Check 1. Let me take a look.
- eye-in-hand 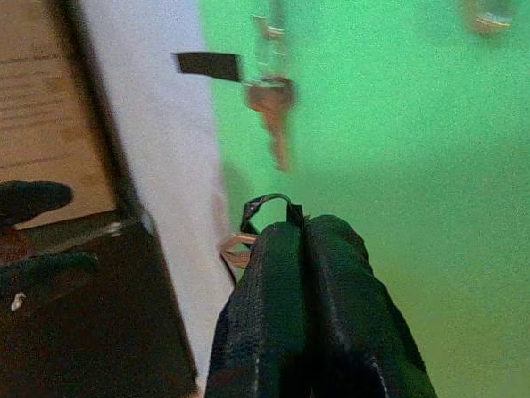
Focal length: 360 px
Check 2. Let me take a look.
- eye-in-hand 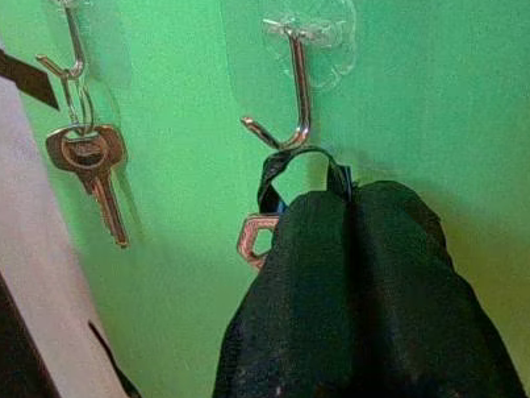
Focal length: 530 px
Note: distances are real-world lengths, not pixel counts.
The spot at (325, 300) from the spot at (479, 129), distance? About 41 millimeters
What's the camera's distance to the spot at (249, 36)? About 115 millimeters
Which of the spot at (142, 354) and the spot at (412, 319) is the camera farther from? The spot at (142, 354)
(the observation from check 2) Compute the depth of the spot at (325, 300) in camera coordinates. About 69 millimeters
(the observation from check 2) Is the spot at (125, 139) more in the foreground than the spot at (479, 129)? No
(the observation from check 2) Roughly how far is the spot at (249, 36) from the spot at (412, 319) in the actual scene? About 75 millimeters
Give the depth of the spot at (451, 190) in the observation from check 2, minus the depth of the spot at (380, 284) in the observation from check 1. 25 millimeters
